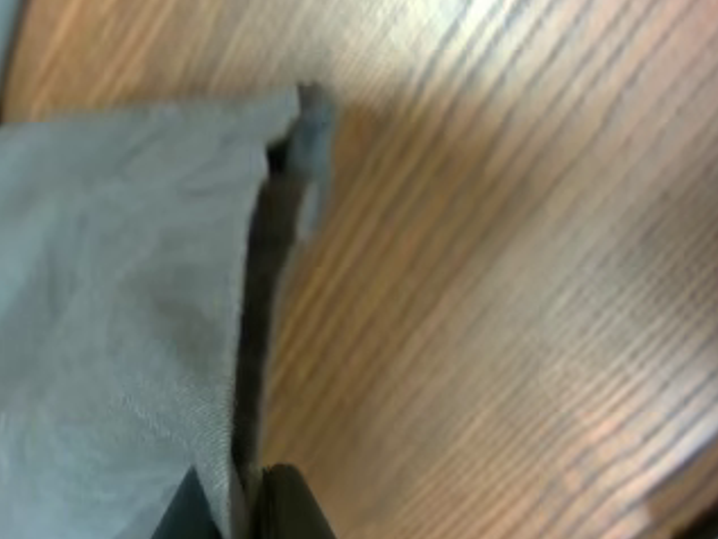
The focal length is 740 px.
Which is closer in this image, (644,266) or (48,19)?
(644,266)

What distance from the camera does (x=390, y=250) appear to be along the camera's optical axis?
333 mm

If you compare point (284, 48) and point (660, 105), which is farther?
point (284, 48)

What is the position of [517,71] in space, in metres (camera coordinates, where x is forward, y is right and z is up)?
(0.299, 0.061, 0.078)

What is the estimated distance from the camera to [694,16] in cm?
27.7

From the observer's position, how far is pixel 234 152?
31.7 centimetres

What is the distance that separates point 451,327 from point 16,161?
229mm

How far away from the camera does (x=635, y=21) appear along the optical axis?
283 mm

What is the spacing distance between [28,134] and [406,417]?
0.233 metres

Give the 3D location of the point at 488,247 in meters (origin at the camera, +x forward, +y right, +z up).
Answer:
(0.320, 0.052, 0.009)

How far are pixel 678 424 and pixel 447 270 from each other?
108 mm

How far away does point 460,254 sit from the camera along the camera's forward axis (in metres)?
0.325

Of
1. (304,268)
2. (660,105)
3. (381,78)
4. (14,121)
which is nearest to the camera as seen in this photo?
(660,105)

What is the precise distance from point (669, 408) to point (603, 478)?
42 millimetres

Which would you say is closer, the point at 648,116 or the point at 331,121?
the point at 648,116

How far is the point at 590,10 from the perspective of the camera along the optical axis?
0.286m

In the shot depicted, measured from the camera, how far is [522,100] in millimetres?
301

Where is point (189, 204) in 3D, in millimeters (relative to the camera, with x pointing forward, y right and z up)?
(318, -76, 29)

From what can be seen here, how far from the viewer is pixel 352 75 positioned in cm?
31.8

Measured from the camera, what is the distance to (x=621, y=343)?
0.315 metres

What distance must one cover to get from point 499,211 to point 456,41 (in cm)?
7.1

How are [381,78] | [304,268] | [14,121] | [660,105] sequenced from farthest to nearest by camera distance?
[14,121] → [304,268] → [381,78] → [660,105]
